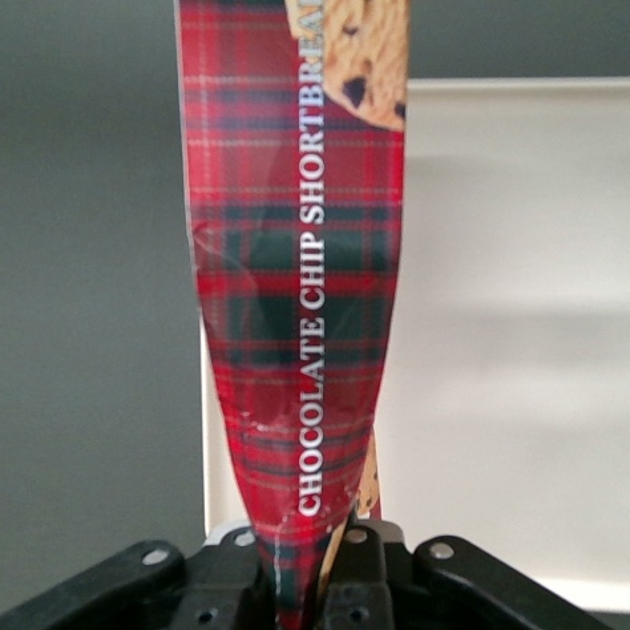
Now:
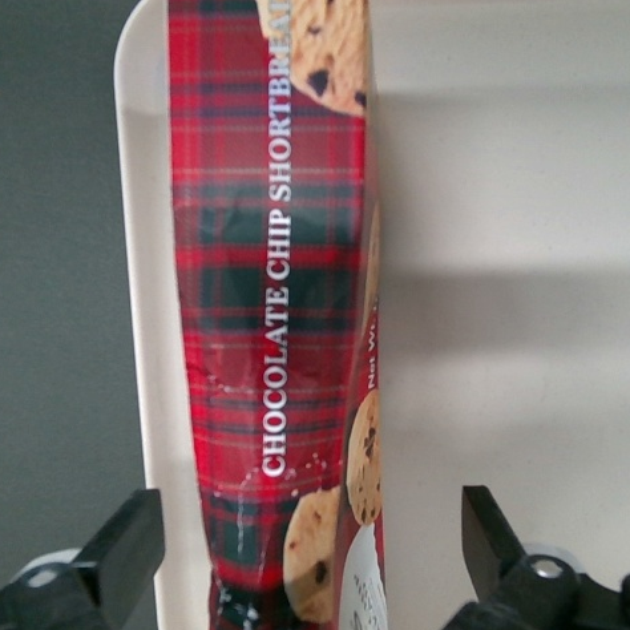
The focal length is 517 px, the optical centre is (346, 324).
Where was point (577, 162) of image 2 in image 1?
[489, 219]
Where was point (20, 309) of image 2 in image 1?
[118, 303]
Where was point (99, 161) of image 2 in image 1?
[176, 208]
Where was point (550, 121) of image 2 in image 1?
[472, 191]
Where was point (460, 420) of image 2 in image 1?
[409, 389]
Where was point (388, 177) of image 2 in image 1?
hidden
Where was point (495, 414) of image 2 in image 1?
[433, 385]
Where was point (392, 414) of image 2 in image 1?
hidden
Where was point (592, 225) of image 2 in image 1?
[499, 260]
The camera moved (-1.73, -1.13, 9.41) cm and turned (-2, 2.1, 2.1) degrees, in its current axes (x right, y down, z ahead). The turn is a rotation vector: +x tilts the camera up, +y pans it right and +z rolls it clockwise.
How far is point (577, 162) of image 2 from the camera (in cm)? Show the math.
In image 1: (489, 219)
Lens distortion: small
With the camera's turn undone = (489, 219) rotated by (2, -2.1, -2.1) degrees = (466, 196)
Parallax in x = 466 - 577 = -111 px
Pixels from centre = 466 - 346 = 120 px
Depth = (focal length * move right - pixels from centre * move ahead) / parallax = (517 * (-1.73) - 120 * 9.41) / (-111) = (-894.41 - 1129.2) / (-111) = -2023.61 / (-111) = 18.2 cm
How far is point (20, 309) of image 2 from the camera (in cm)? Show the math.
In image 1: (118, 303)
Lens distortion: small
With the camera's turn undone = (118, 303) rotated by (2, -2.1, -2.1) degrees = (94, 293)
Parallax in x = 94 - 20 = 74 px
Pixels from centre = 94 - 346 = -252 px
Depth = (focal length * move right - pixels from centre * move ahead) / parallax = (517 * (-1.73) - (-252) * 9.41) / 74 = (-894.41 - (-2371.32)) / 74 = 1476.91 / 74 = 20.0 cm
